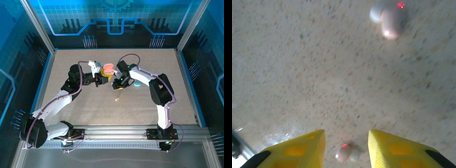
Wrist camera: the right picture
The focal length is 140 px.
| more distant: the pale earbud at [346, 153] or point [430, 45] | the pale earbud at [346, 153] |
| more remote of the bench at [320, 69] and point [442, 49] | the bench at [320, 69] |
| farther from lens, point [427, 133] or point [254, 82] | point [254, 82] |
